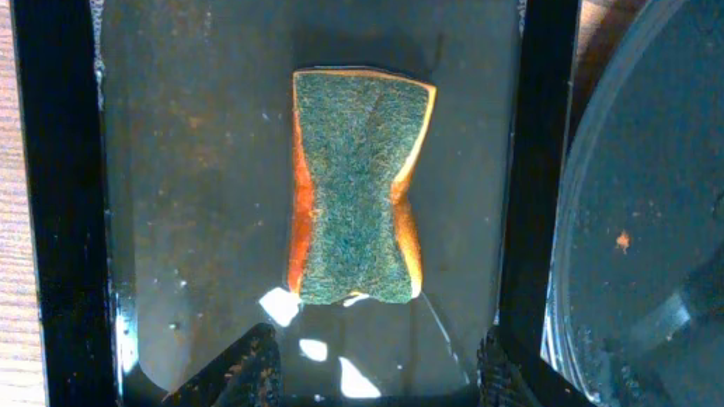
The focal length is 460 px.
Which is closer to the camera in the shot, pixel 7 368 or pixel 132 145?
pixel 132 145

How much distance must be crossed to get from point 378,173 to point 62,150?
114 mm

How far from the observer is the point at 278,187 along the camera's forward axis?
198 mm

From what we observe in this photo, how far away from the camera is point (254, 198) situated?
19.8cm

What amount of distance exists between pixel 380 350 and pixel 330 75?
0.128 m

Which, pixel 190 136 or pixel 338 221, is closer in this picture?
pixel 338 221

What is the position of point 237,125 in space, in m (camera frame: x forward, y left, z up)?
(0.191, 0.052, 0.033)

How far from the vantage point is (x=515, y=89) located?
192 mm

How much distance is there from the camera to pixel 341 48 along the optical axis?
186 mm

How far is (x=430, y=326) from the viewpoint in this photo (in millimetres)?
214

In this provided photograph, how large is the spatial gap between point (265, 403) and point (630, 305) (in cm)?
19.5

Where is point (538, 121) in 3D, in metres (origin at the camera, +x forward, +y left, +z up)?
(0.179, -0.071, 0.033)

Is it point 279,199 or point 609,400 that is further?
point 609,400

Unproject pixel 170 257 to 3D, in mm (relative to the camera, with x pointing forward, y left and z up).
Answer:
(202, 83, -23)

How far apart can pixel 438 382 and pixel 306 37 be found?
0.169 metres

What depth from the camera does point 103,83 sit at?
0.606 ft

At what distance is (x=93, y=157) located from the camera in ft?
0.608

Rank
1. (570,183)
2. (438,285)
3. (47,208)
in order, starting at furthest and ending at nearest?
(438,285) > (570,183) > (47,208)

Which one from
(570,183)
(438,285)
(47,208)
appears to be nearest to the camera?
(47,208)

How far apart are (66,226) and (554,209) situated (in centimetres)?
18.3

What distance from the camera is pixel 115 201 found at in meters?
0.195

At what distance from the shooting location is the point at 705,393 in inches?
8.99

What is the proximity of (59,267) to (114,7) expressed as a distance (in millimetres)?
102
